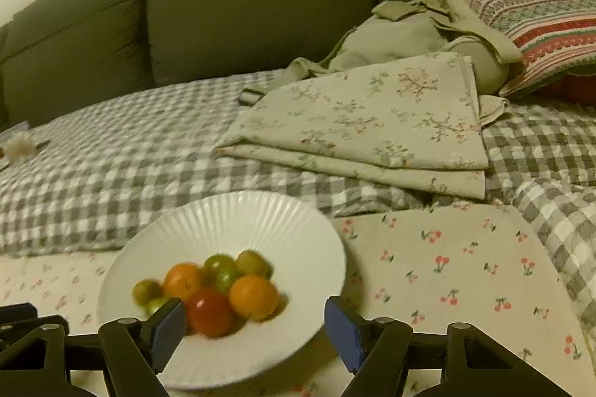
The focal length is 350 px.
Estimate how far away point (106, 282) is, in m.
0.300
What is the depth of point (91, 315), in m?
0.322
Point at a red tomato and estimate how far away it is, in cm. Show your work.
Location: (210, 311)
Endpoints: (197, 291), (221, 336)
Apparent span = sqrt((221 - 197)**2 + (336 - 291)**2) = 51 px
Actual span ~ 3.9 cm
Depth = focal length * actual span / apparent span = 350 * 3.9 / 51 = 26.8 cm
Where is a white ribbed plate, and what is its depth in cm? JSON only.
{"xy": [255, 214], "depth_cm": 34.5}
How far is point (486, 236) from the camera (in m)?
0.259
